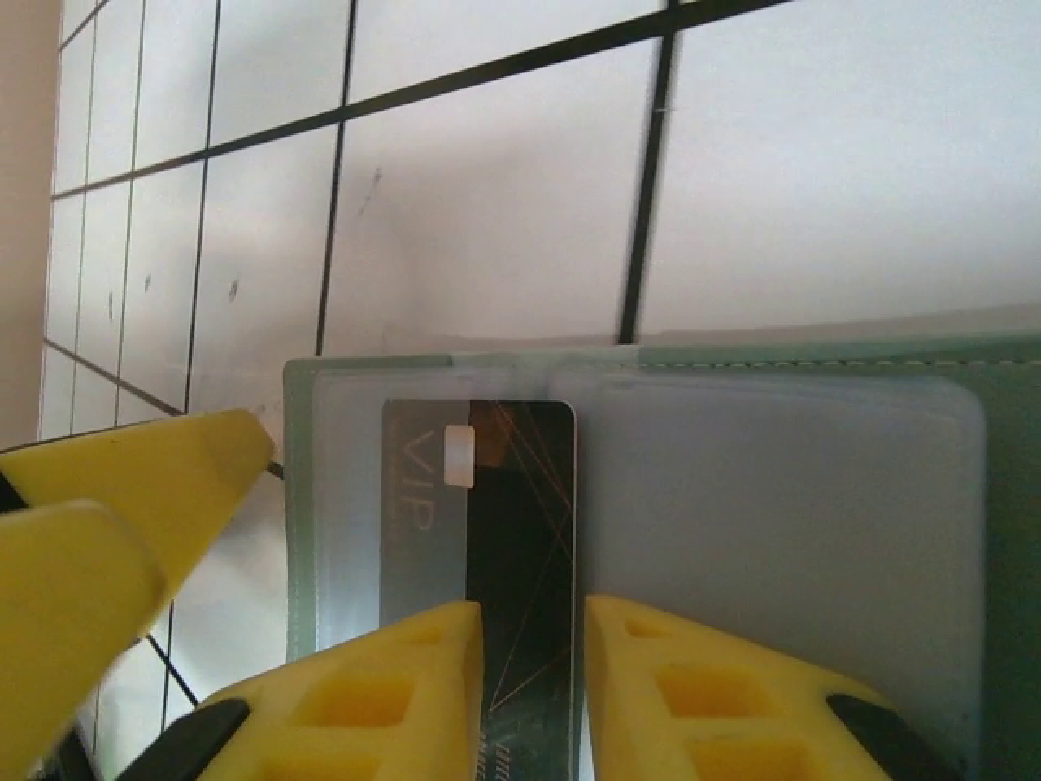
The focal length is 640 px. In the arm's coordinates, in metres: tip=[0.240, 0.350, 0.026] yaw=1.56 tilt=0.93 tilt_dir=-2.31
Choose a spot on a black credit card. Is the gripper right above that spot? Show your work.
Black credit card: pixel (521, 536)
Where the gripper would land: (579, 621)
Gap right in the image: about -0.011 m
Gap up in the image: about 0.013 m
Image right, in the arm's axes = (cos(yaw), sin(yaw)) = (cos(1.56), sin(1.56)) = (0.011, 1.000)
Image up, in the arm's axes = (-sin(yaw), cos(yaw)) = (-1.000, 0.011)
Move = gap right * image right + gap up * image up = -0.011 * (0.011, 1.000) + 0.013 * (-1.000, 0.011) = (-0.013, -0.011) m
Goal = tip + move = (0.240, 0.350) + (-0.013, -0.011) = (0.227, 0.339) m
Length of the move = sqrt((-0.013)^2 + (-0.011)^2) = 0.017 m
Lined up (within 0.02 m)? 0.017 < 0.02, so yes
